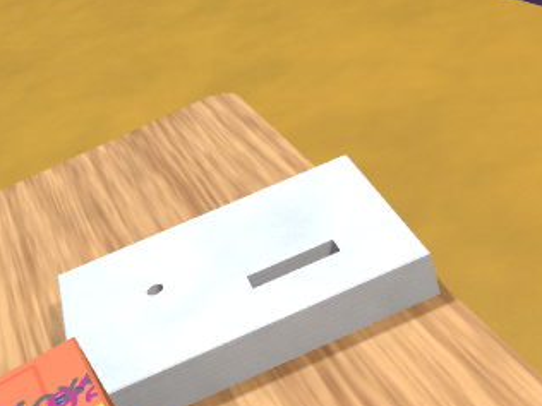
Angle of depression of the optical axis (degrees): 30
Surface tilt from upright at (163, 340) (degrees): 90
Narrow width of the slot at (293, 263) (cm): 0.8
